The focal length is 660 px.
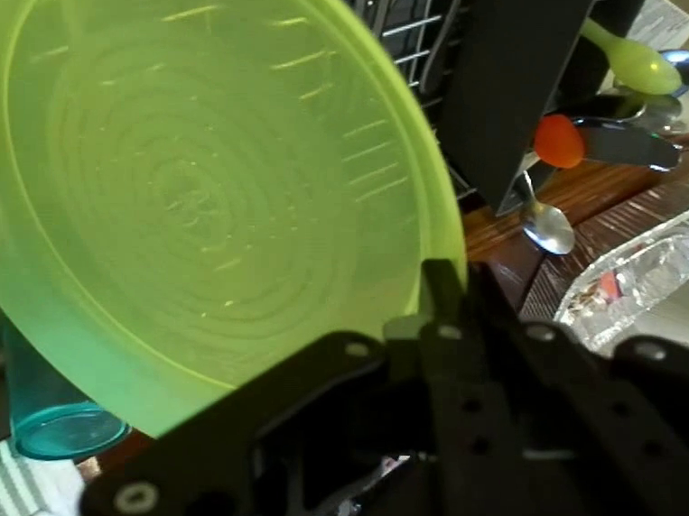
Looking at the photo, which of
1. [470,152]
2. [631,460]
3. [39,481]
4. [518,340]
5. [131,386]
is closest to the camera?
[631,460]

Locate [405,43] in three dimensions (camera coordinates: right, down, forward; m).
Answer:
(0.046, -0.164, 0.499)

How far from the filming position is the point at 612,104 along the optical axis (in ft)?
1.549

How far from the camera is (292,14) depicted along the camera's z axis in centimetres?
14.6

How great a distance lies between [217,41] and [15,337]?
0.312 m

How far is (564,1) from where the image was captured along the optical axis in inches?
16.35

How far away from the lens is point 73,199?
20.3 cm

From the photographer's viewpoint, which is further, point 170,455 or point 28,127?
point 28,127

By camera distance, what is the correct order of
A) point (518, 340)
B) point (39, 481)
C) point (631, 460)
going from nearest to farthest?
1. point (631, 460)
2. point (518, 340)
3. point (39, 481)

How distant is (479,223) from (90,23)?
0.489 meters

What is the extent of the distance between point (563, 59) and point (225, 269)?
319mm

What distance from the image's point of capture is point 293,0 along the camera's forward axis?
14.3 cm

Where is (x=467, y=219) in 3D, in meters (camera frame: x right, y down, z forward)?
(0.113, -0.036, 0.610)

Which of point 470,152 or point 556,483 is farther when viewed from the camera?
point 470,152

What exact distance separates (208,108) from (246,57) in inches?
0.79

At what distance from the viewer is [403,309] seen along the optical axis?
187mm

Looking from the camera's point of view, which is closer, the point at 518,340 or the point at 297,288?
the point at 518,340

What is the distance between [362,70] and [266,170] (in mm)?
43

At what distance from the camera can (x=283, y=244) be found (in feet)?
0.624

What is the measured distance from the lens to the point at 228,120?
17.1cm

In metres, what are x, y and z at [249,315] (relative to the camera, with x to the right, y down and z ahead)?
(-0.030, 0.018, 0.210)

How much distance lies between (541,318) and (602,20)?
361 millimetres

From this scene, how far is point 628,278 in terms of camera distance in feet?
2.834
